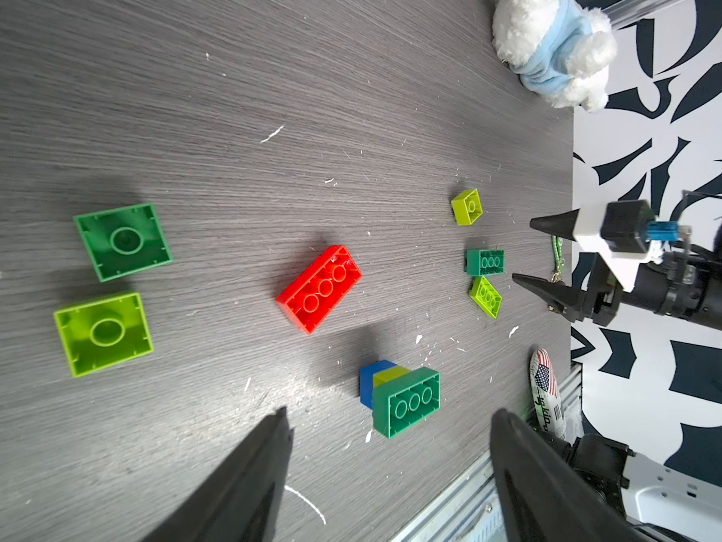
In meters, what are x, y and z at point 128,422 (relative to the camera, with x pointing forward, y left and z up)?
(0.190, 0.135, -0.082)

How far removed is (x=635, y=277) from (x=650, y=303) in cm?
3.4

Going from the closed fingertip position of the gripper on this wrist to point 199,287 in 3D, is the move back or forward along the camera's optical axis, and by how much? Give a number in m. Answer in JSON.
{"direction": "forward", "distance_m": 0.111}

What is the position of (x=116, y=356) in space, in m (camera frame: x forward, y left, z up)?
(0.168, 0.126, -0.041)

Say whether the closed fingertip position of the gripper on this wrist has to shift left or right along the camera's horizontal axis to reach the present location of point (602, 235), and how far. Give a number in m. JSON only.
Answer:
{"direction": "right", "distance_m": 0.183}

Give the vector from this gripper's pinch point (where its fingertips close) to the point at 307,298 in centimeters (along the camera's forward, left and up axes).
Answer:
(14.2, 4.8, 2.8)

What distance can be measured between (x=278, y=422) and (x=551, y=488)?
2.85 inches

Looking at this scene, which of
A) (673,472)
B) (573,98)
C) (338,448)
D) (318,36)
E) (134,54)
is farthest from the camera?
(573,98)

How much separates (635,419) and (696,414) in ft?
0.34

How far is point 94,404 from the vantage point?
0.594 feet

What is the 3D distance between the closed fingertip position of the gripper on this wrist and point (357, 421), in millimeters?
217

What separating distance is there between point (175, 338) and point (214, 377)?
0.04 m

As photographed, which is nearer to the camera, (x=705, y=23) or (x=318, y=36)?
(x=318, y=36)

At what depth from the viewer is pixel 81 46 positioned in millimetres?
167

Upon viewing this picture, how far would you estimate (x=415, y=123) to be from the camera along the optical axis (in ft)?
1.05

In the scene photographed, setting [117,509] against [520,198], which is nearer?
[117,509]

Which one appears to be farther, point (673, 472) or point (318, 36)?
point (673, 472)

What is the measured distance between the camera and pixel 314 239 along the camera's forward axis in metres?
0.26

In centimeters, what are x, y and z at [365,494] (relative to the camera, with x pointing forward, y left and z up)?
(30.5, -0.6, -20.5)

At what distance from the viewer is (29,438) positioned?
0.550 ft

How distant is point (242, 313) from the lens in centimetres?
22.5

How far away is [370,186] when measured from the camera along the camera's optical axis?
288mm

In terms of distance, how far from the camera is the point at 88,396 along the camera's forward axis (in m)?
0.18

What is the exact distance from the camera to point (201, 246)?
207 mm

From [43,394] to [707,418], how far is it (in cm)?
94.3

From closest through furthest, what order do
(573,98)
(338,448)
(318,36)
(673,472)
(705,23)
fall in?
(318,36)
(338,448)
(673,472)
(573,98)
(705,23)

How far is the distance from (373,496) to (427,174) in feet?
1.06
